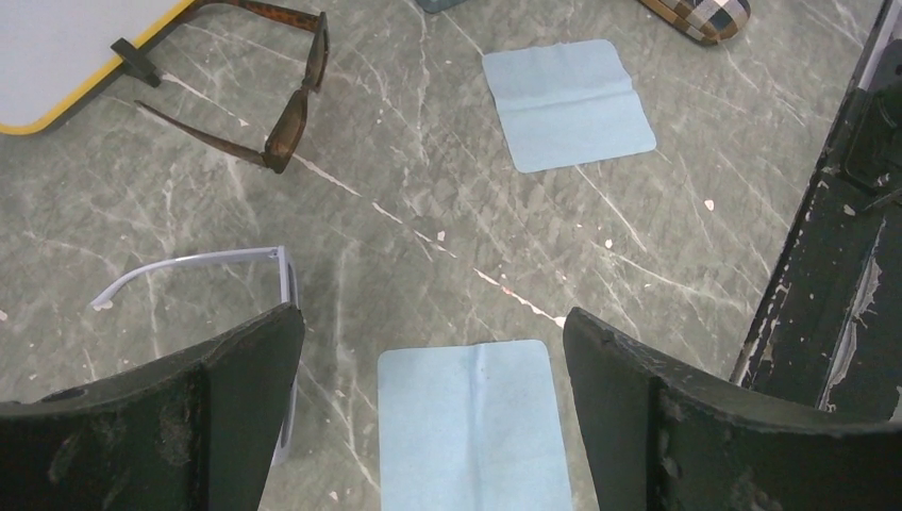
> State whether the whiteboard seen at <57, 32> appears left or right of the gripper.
left
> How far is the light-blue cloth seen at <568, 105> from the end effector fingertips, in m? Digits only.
0.345
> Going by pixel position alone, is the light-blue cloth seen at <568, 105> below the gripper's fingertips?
no
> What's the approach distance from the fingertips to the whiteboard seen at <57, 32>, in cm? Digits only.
27.3
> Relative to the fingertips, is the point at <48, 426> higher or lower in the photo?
lower
